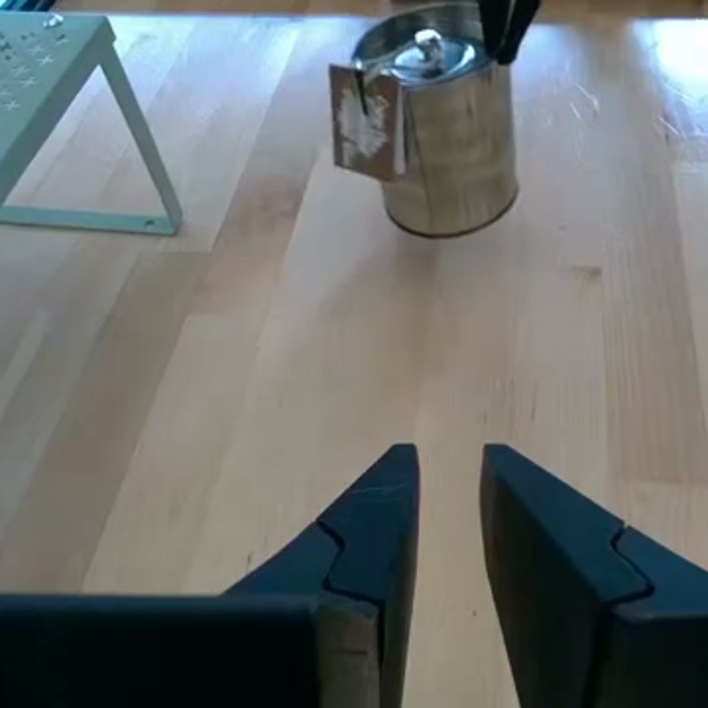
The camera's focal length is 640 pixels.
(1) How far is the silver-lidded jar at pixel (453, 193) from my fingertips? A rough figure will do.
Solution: approx. 10 in
